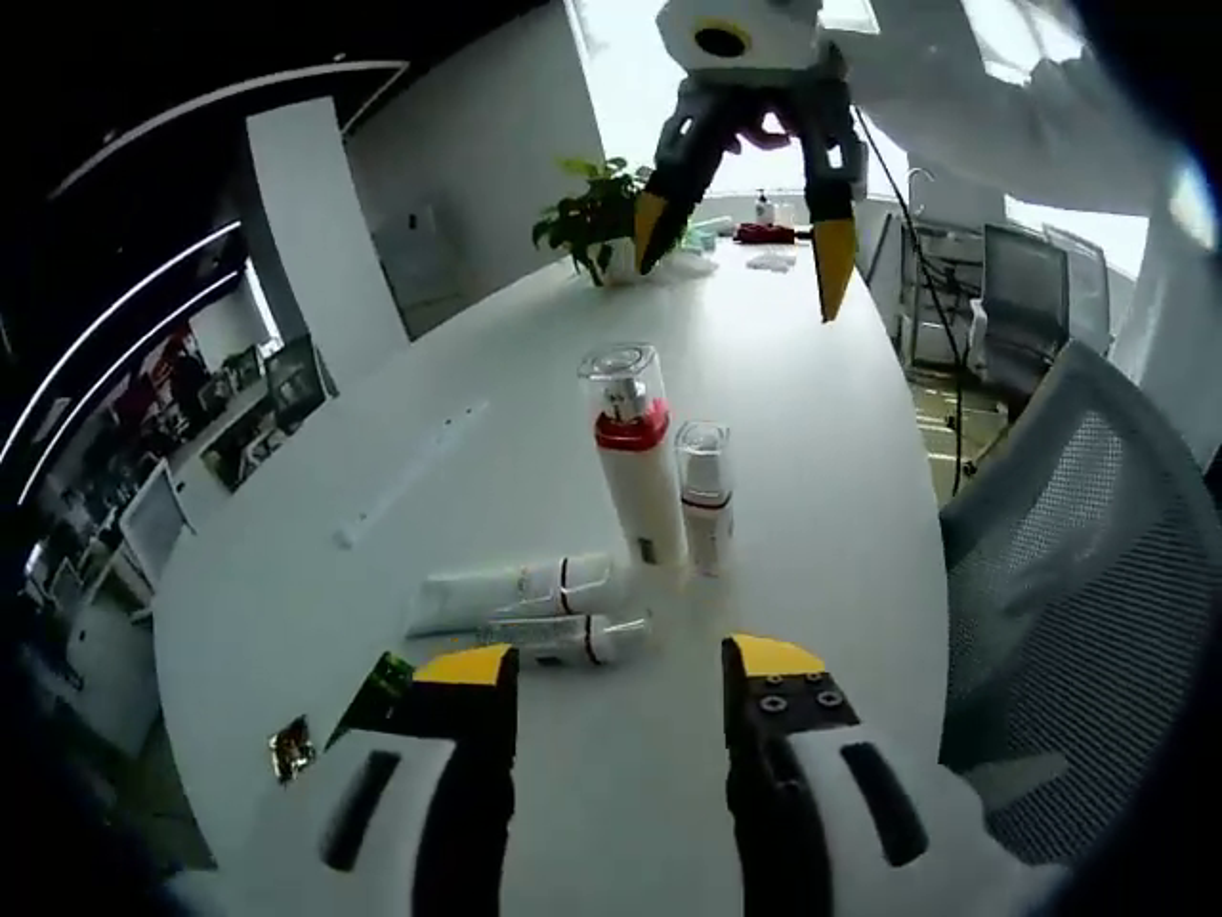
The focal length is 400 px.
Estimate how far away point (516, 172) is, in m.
2.21
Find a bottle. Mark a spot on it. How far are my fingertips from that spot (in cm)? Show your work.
Where the fingertips would meet: pixel (610, 614), depth ≈ 12.4 cm
Bottle: pixel (621, 373), depth ≈ 20.6 cm
Forward = object depth − fingertip depth = 20.6 − 12.4 = 8.2 cm
Right of the fingertips ≈ 0.4 cm
Down from the fingertips ≈ -9.5 cm
Distance = √(forward² + right² + down²) = √(8.2² + 0.4² + (-9.5)²) = 12.6 cm
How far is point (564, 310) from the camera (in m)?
0.90
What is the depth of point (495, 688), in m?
0.08
